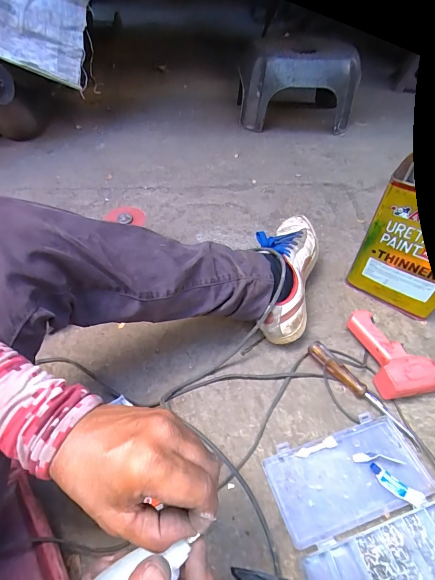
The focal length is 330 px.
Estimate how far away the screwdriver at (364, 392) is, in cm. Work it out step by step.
Edge pixels: (311, 344), (417, 446)
Actual span across the line of sight ≈ 23.2 cm
Span in pixels = sqrt((417 - 311)^2 + (446 - 344)^2) = 147 px
Depth = focal length * actual span / span in pixels = 330 * 23.2 / 147 = 52.1 cm
